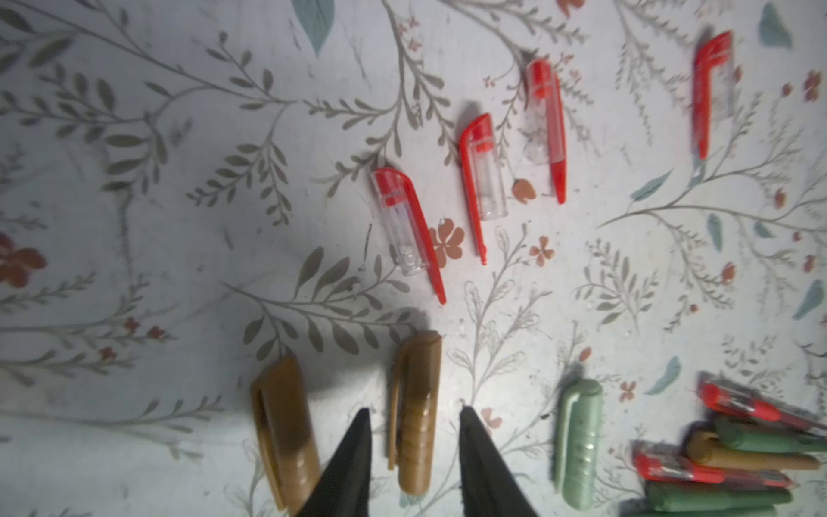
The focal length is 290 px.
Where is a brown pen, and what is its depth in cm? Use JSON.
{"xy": [418, 358], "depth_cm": 10.5}
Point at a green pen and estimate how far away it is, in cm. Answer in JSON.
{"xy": [742, 435], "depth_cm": 16.0}
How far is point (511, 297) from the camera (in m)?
0.12
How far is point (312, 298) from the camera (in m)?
0.10
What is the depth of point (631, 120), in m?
0.13
